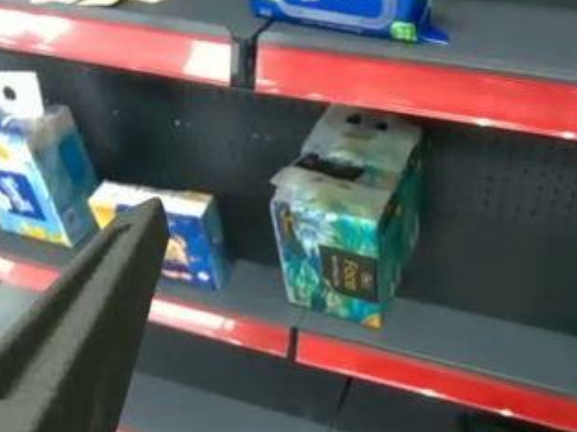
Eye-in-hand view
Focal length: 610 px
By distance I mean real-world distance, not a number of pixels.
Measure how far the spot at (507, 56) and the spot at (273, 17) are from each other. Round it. 0.21 metres
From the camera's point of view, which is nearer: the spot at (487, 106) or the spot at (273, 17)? the spot at (487, 106)
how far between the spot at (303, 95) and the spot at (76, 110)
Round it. 0.64 metres
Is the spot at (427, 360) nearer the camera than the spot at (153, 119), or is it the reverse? the spot at (427, 360)
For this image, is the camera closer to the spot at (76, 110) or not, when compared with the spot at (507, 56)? no
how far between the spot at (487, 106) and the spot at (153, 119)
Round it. 0.65 metres
